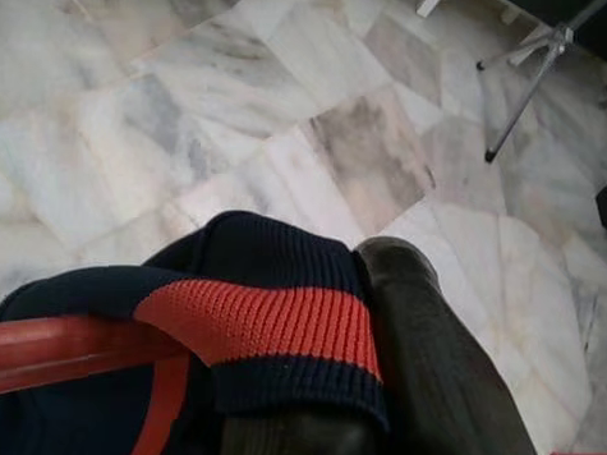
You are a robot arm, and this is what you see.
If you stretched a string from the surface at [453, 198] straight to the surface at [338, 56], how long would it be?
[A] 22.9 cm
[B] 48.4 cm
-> B
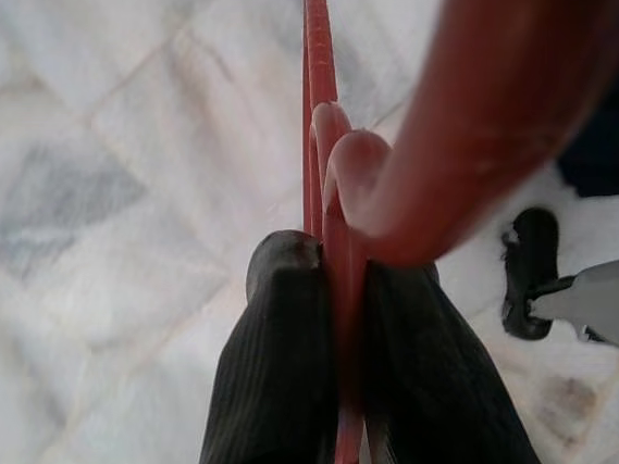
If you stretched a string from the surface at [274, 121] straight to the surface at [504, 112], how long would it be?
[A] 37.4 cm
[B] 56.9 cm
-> B
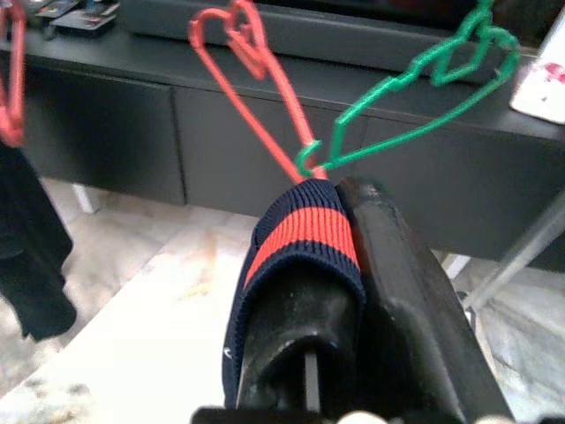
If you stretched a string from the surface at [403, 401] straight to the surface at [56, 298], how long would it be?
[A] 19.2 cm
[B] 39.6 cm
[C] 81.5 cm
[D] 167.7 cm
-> C
